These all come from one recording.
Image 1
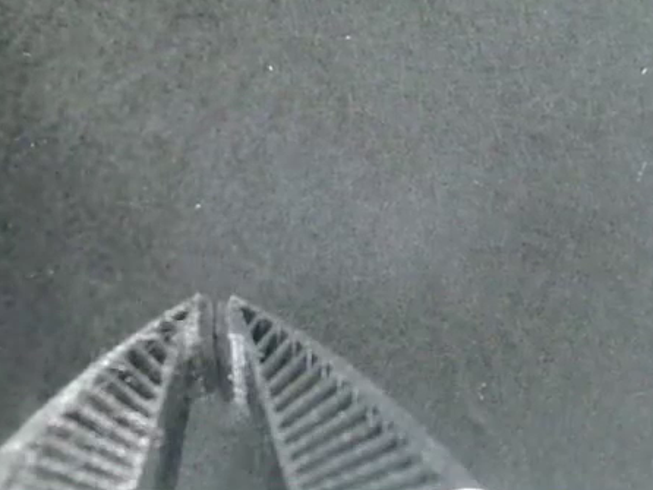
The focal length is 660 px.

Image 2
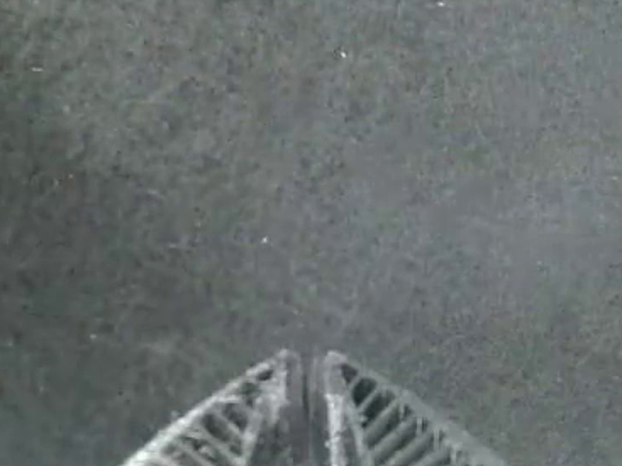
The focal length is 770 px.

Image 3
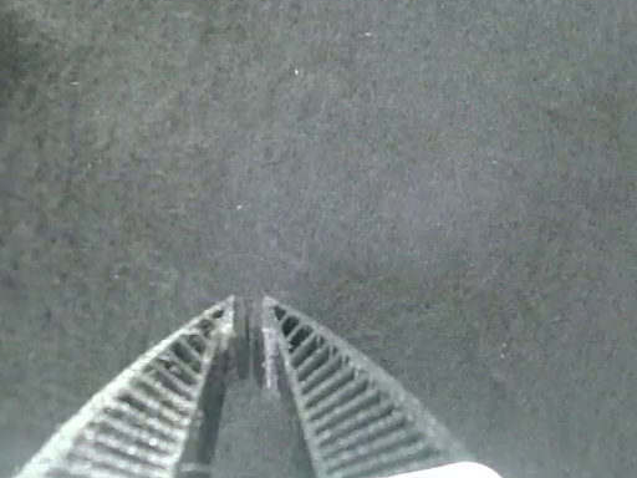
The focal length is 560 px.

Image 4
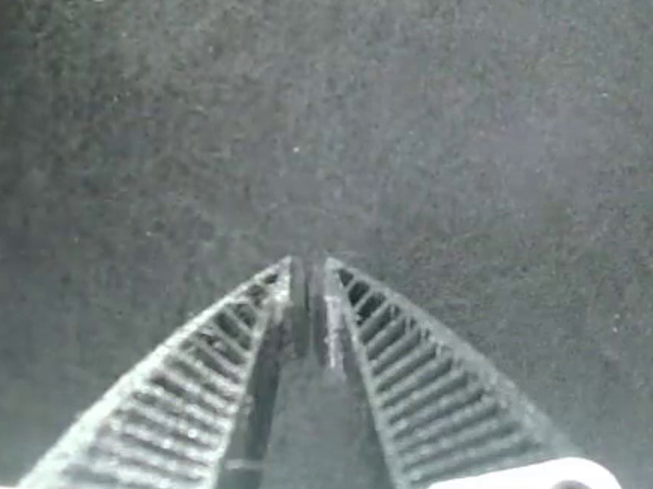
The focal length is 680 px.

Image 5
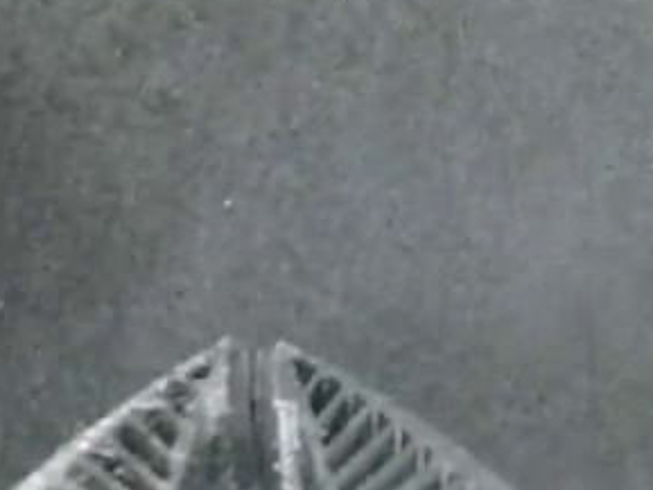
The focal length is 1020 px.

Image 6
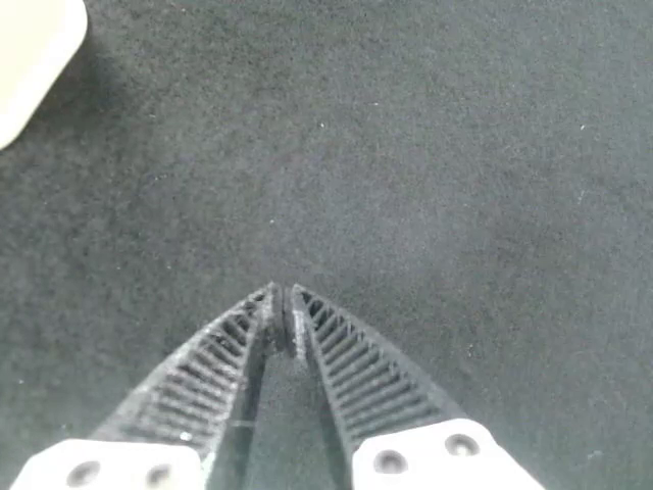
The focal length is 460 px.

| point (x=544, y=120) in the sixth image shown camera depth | 205 millimetres. |
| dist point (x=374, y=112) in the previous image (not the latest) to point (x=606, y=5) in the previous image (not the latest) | 51 millimetres. |
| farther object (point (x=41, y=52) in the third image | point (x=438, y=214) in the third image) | Point (x=438, y=214) in the third image. |
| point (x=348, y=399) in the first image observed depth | 105 millimetres. |
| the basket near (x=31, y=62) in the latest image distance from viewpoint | 146 millimetres. |
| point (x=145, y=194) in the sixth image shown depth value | 157 millimetres. |
